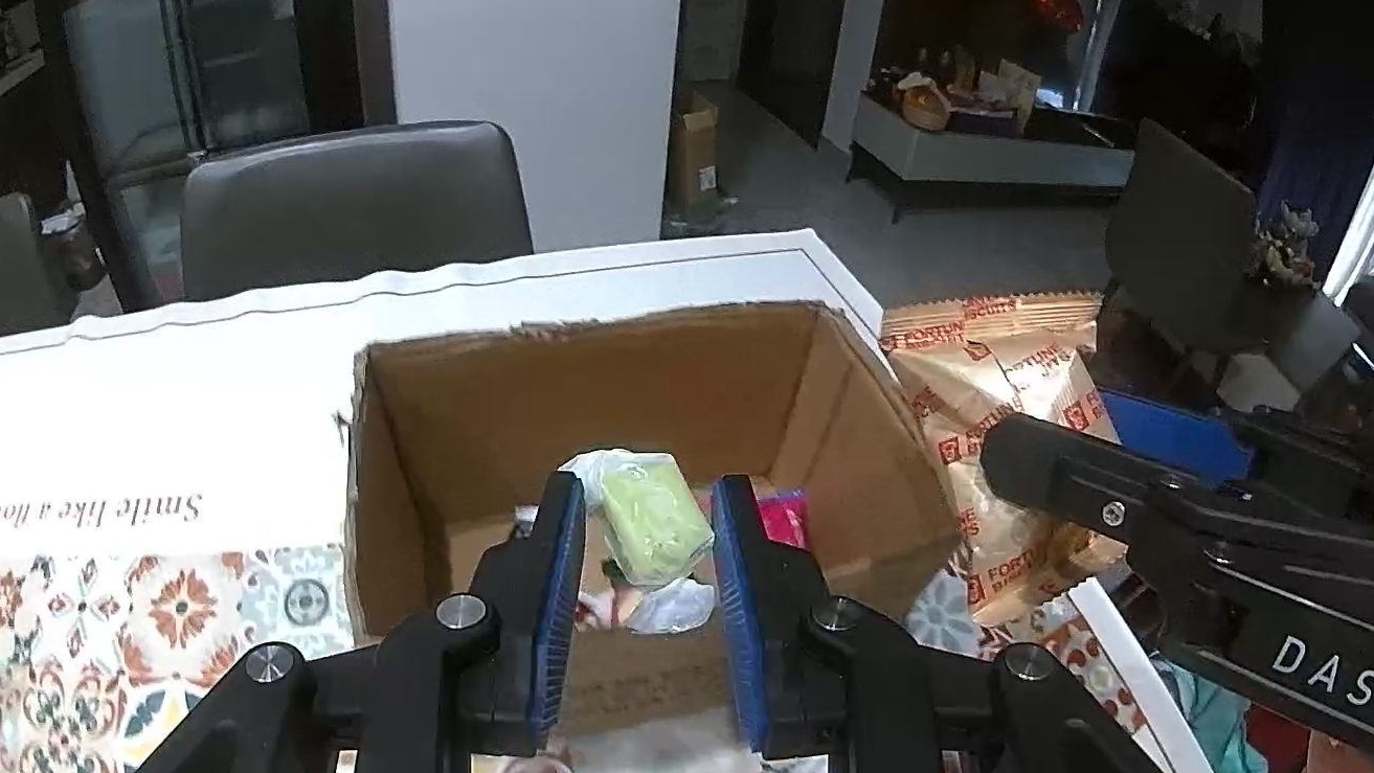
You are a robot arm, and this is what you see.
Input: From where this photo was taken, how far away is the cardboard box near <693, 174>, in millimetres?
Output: It's 1500 millimetres away.
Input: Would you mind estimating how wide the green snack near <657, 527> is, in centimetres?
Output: Around 1.8 centimetres across.
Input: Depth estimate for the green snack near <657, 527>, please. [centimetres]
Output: Around 11.5 centimetres.
